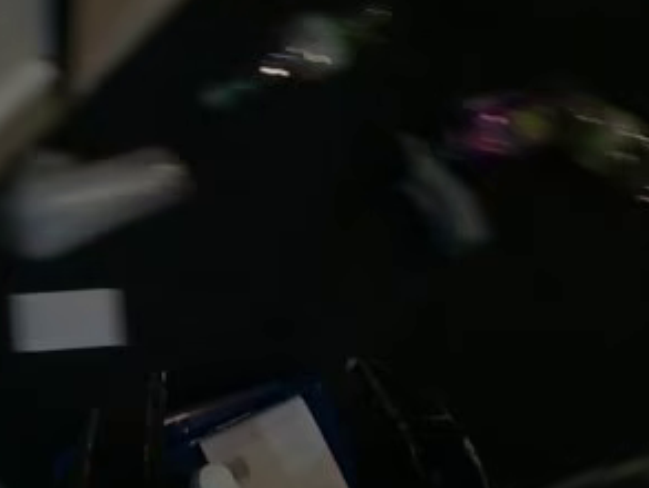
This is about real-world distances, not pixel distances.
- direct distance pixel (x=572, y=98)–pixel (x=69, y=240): 0.455m.
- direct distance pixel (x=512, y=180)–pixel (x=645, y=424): 0.232m.
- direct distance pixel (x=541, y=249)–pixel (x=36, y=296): 0.433m.
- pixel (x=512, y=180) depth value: 0.837m.
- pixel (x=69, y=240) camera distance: 0.670m.
